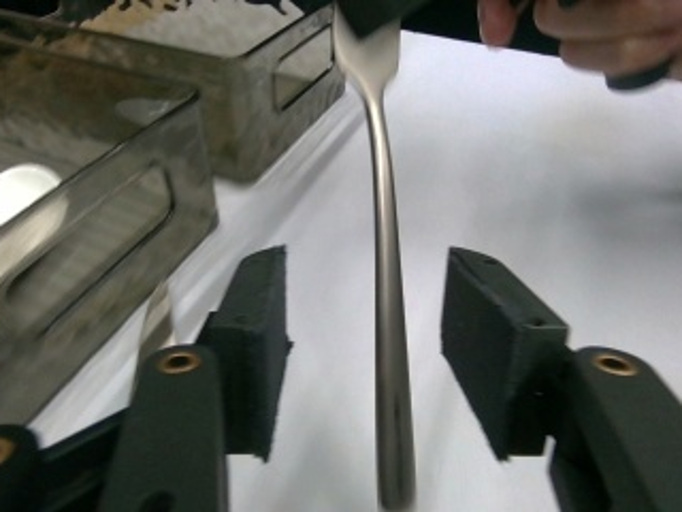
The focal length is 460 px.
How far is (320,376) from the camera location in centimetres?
19.5

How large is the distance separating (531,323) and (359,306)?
0.494ft

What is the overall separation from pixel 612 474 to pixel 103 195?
173 millimetres

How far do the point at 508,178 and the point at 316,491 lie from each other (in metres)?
0.224

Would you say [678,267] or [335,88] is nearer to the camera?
[678,267]

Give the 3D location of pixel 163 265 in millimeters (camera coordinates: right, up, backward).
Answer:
(-85, -5, -217)

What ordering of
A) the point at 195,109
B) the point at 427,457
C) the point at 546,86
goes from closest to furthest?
the point at 427,457 → the point at 195,109 → the point at 546,86

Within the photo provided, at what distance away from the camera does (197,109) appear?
202mm

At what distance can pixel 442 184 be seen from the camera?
292mm

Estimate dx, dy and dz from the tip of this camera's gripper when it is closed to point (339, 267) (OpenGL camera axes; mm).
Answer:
(-7, 1, -124)

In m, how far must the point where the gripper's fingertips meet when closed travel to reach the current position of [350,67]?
0.076

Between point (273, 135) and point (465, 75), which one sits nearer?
point (273, 135)

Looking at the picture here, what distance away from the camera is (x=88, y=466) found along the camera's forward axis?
0.062 metres

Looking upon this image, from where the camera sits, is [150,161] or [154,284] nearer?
[150,161]

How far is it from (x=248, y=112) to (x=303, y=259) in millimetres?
85

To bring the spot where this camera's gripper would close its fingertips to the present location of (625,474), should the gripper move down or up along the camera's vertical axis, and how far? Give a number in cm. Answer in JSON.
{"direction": "down", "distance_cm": 1.7}

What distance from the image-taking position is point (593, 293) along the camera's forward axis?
23.6 cm

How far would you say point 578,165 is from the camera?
315 mm

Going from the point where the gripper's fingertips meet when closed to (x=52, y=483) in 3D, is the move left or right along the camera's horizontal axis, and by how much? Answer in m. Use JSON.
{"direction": "left", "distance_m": 0.043}

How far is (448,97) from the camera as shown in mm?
371

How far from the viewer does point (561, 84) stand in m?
0.396

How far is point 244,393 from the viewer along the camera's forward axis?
0.074m

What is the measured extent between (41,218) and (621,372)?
162 millimetres

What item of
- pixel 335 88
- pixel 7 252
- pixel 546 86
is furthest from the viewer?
pixel 546 86

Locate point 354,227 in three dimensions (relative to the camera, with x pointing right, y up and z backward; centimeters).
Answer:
(0.8, 1.6, -26.0)

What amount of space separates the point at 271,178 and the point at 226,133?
0.143ft

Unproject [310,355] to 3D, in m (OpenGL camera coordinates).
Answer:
(-0.014, -0.043, -0.202)
